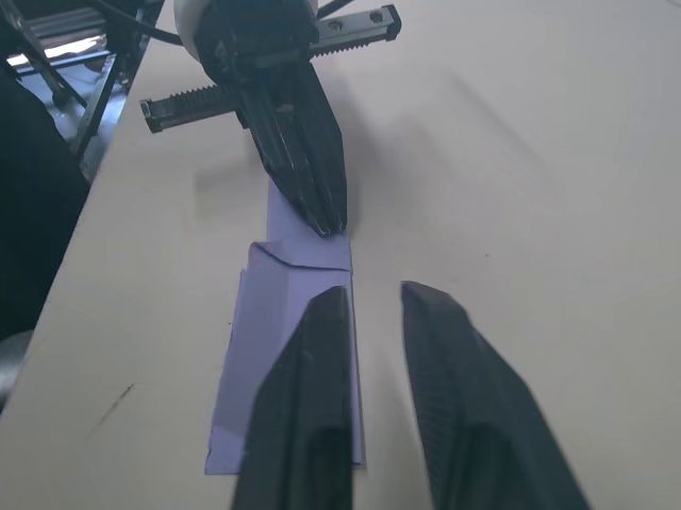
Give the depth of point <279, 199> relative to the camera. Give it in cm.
approx. 18.8 centimeters
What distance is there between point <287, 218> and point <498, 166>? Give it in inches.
approx. 4.0 inches
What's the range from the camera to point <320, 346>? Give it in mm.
approx. 72 millimeters
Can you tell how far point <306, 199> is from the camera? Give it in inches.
approx. 6.5 inches
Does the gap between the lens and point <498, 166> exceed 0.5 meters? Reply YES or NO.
NO
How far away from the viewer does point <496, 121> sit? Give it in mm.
approx. 216 millimeters
